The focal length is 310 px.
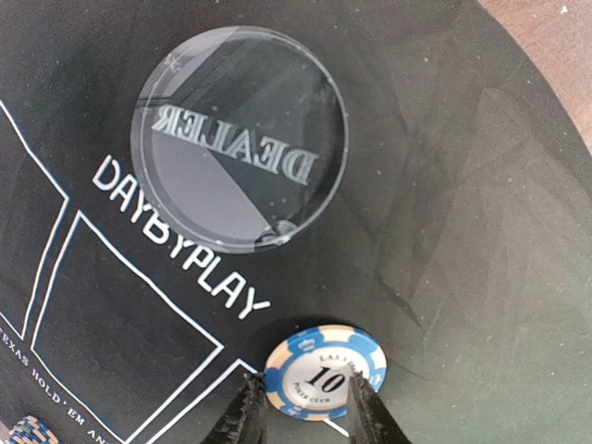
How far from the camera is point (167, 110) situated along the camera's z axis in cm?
7.9

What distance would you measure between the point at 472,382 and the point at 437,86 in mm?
100

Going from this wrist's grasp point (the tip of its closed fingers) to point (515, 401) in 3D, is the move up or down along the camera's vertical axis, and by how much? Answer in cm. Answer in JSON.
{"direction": "down", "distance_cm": 1.7}

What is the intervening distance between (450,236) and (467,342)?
0.039m

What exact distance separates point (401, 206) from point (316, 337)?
0.145 feet

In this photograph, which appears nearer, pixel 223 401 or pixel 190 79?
pixel 190 79

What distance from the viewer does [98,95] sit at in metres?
0.082

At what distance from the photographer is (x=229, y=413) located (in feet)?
0.226

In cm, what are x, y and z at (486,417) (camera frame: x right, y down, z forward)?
(7.3, 7.5, 9.5)

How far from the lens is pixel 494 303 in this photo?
86 mm

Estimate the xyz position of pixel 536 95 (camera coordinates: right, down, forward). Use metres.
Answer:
(0.072, -0.042, 0.071)

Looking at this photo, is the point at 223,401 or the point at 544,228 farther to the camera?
the point at 223,401

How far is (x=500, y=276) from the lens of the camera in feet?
0.276

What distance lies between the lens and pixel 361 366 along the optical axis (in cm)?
8.8

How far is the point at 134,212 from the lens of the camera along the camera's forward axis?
89 millimetres

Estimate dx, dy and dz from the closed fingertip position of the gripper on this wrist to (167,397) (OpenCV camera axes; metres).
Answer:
(-0.055, 0.014, 0.010)

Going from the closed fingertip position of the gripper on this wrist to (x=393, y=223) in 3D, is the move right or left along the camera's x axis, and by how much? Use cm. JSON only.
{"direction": "right", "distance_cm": 2.3}

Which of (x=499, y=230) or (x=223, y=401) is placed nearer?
(x=499, y=230)

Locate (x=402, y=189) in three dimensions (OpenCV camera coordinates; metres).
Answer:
(0.026, -0.011, 0.081)

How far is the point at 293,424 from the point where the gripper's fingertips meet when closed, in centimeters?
2.0

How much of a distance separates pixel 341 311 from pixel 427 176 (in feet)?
0.151

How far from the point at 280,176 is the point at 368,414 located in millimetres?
66

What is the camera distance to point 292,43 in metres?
0.073

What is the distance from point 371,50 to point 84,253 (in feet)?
0.379

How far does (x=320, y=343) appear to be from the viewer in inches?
3.41
